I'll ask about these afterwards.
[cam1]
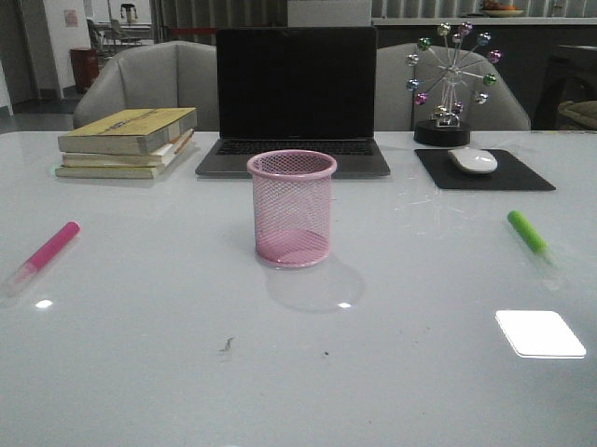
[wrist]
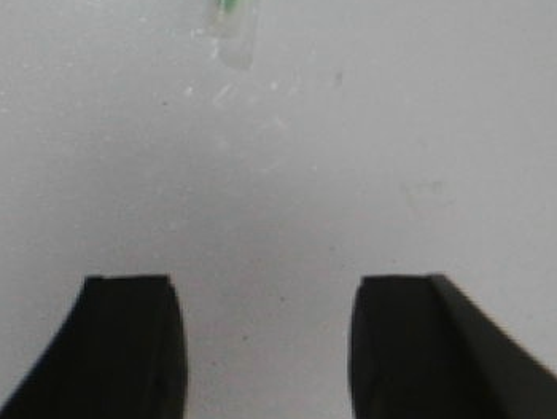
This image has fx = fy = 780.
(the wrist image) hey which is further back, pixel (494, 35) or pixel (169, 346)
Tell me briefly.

Pixel (494, 35) is further away.

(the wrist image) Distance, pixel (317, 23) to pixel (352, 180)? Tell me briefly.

Approximately 7.5 cm.

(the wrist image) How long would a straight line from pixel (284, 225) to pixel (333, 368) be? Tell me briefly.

I'd say 6.0 cm.

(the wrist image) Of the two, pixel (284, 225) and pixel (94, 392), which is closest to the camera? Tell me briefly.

That's pixel (94, 392).

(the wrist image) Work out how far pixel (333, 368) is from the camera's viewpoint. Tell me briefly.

That's 32.1 cm.

